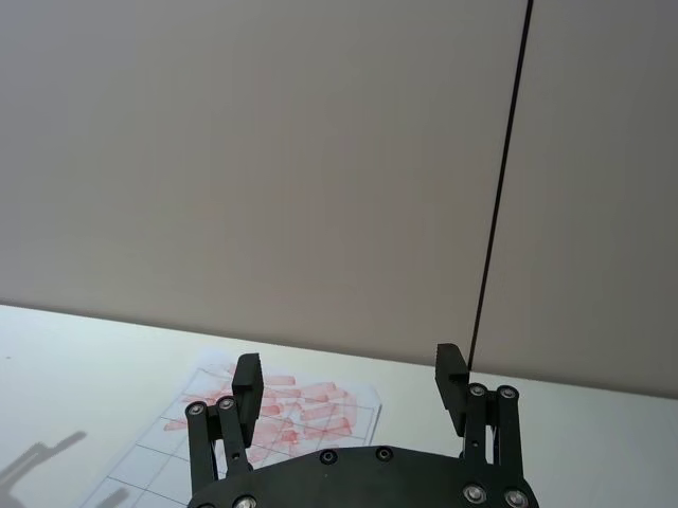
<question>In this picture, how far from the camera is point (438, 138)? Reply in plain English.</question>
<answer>Seen from the camera, point (438, 138) lies at a depth of 355 millimeters.</answer>
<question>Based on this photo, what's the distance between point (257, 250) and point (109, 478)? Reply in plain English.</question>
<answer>Point (109, 478) lies at a distance from point (257, 250) of about 243 millimeters.</answer>
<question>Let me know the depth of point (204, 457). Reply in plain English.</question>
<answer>From the look of it, point (204, 457) is 132 millimeters from the camera.</answer>
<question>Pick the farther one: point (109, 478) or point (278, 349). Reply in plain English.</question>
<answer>As for point (109, 478) and point (278, 349), the farther away is point (278, 349).</answer>
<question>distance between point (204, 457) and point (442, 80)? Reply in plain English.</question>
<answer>The direct distance between point (204, 457) and point (442, 80) works out to 313 millimeters.</answer>
